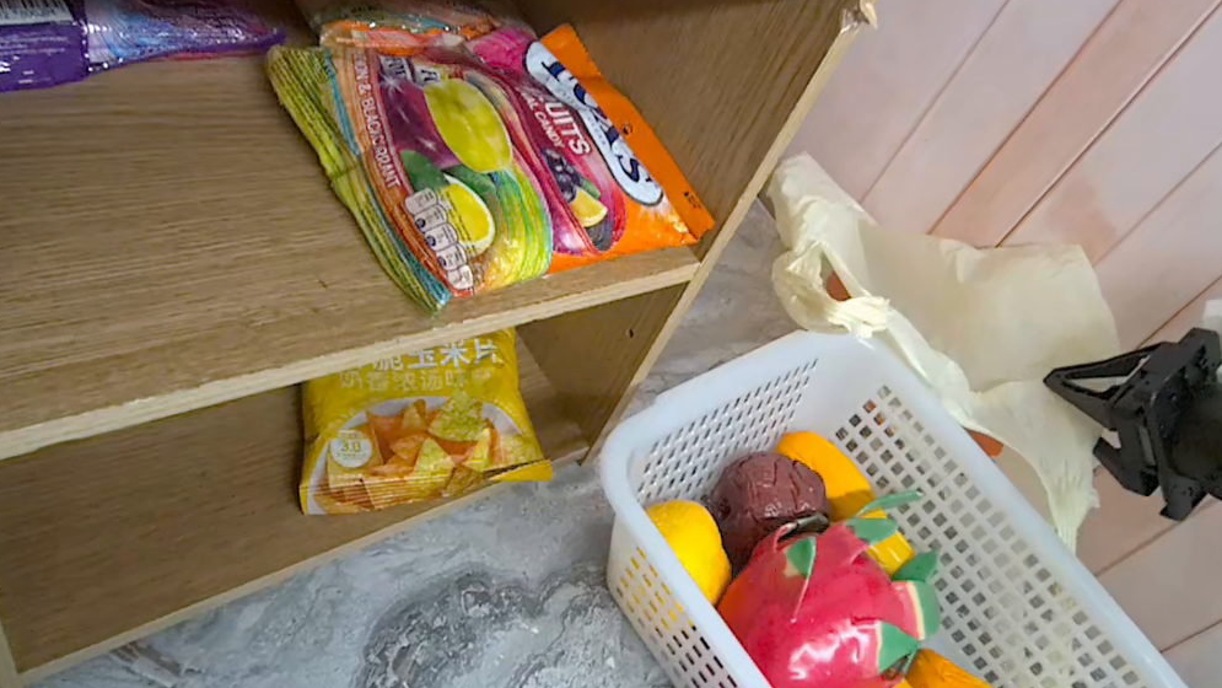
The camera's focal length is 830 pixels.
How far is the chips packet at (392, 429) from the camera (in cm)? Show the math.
True span ≈ 11.8 cm
Opposite edges: (305, 445), (523, 405)
Span in the image = √((523 - 305)² + (445 - 405)²) = 222 px
Depth = focal length × true span / span in the image = 830 × 11.8 / 222 = 44.1 cm
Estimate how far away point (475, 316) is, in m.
0.33
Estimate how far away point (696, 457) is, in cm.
50.0
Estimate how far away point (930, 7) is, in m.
0.72
